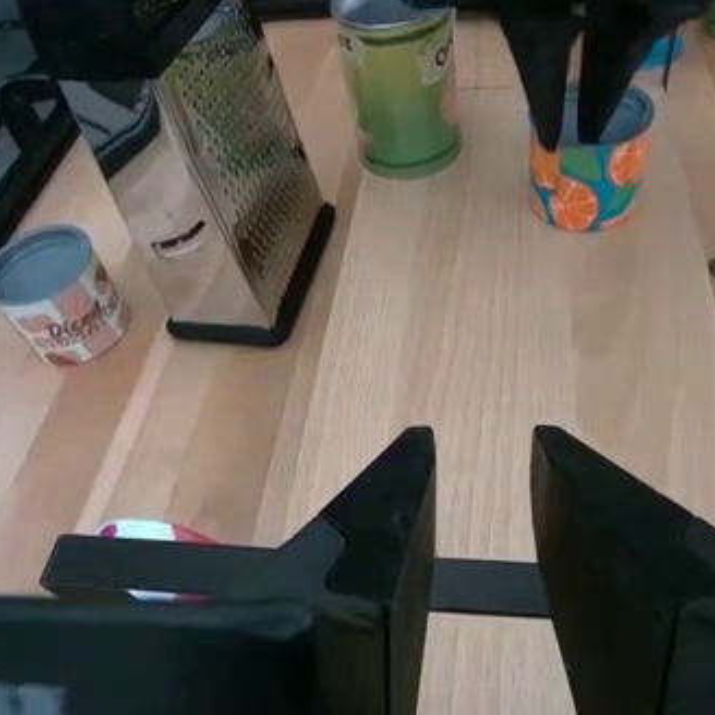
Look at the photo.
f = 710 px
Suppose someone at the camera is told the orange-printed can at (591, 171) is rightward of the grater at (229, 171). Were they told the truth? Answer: Yes.
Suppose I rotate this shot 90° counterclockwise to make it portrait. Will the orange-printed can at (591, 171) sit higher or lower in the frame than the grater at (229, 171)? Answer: Higher.
